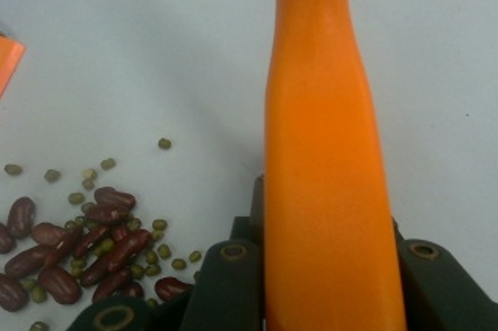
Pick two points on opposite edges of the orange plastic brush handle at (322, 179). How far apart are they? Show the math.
Physical size ~ 2.5 cm
Endpoints: (265, 181), (383, 177)
Size in the image = sqrt((383 - 265)**2 + (181 - 177)**2) = 118 px
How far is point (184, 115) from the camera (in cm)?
14.4
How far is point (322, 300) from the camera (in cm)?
6.4
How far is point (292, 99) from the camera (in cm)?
7.8
